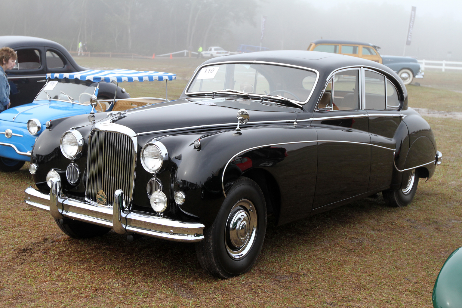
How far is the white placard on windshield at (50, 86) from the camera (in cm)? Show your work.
Opposite edges: (43, 89), (57, 81)
Physical size: about 27.2 cm
Apparent size = sqrt((57 - 43)^2 + (89 - 81)^2) = 16 px
Focal length: about 430 px
Distance = focal length * physical size / apparent size = 430 * 27.2 / 16 = 731.0 cm
